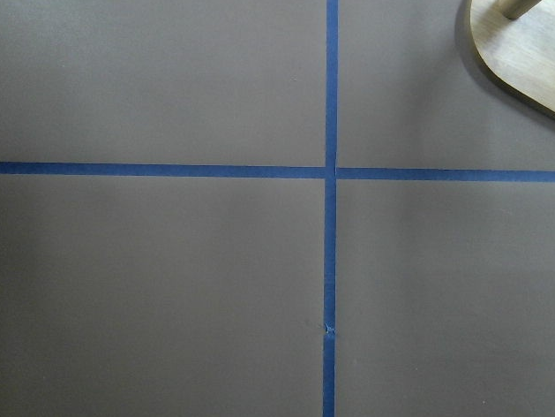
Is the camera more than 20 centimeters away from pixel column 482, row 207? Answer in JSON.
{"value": true}
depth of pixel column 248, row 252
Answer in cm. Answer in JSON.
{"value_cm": 34}
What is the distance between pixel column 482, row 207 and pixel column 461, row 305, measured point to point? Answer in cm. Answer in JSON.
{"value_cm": 9}
